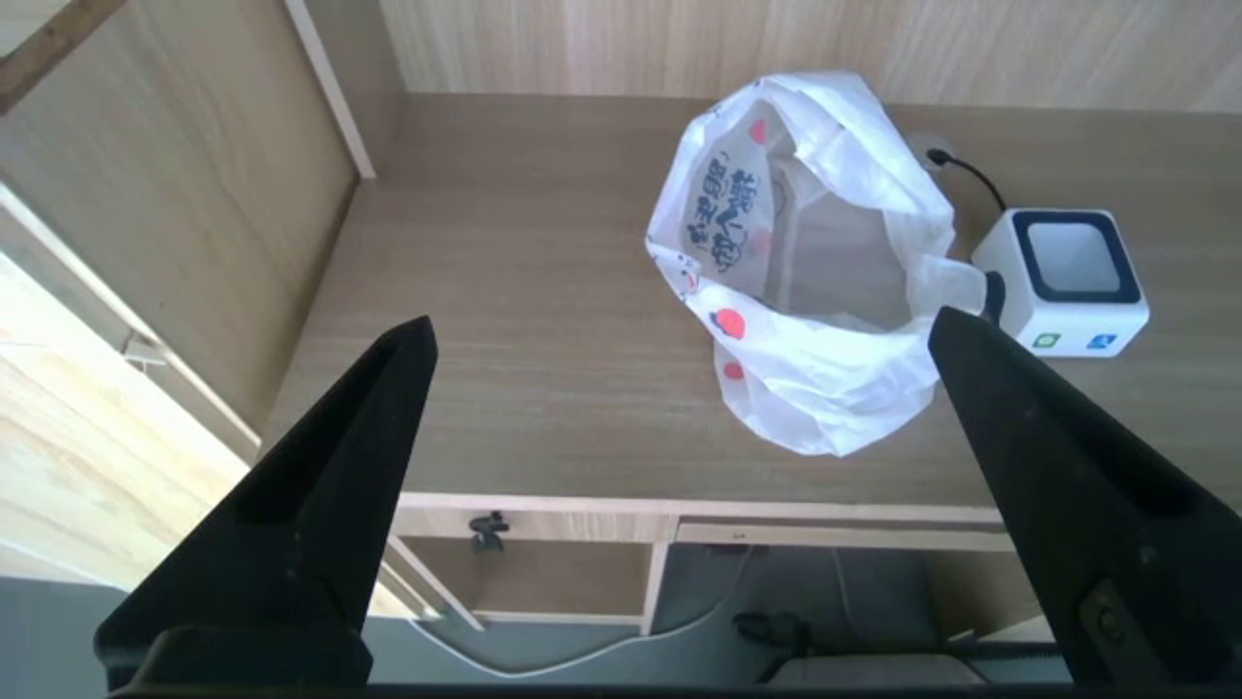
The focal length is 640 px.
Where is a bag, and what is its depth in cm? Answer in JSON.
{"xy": [800, 233], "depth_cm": 58.1}
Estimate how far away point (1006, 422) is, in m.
0.10
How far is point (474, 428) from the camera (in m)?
0.48
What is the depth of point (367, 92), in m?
0.61
